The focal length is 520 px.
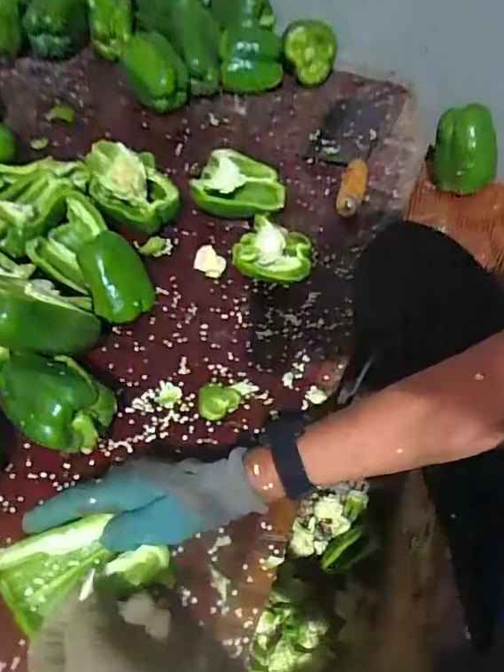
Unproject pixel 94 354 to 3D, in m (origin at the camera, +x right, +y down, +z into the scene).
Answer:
(-0.156, 0.026, 0.536)

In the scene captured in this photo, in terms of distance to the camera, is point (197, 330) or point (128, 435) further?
point (197, 330)

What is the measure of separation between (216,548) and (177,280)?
1.037 feet

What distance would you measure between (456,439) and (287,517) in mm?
162

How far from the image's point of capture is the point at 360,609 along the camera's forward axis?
0.66m

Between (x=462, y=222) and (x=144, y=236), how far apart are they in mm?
487

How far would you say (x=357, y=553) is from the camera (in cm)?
70.0

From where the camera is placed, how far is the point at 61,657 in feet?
0.97

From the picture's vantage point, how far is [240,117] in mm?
831

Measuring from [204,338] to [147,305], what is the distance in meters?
0.07

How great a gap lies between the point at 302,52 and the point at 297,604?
2.461 ft

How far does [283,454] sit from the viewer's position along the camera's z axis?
0.48 meters

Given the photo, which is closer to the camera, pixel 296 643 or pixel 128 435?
pixel 128 435

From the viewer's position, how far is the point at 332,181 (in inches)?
29.98

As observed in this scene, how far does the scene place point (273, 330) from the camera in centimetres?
57.4

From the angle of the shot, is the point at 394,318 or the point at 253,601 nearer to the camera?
the point at 253,601

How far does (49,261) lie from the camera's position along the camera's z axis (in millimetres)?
602

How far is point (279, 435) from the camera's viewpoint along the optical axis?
49.1 centimetres

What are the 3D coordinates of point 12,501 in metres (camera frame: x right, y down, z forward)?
(-0.208, 0.146, 0.440)

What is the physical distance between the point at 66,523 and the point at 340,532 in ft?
1.55

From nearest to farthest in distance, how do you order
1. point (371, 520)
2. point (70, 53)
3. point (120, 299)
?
point (120, 299) → point (371, 520) → point (70, 53)

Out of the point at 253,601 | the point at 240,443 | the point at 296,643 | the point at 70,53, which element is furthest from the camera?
the point at 70,53

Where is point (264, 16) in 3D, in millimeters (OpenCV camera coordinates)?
(22, -404, 832)
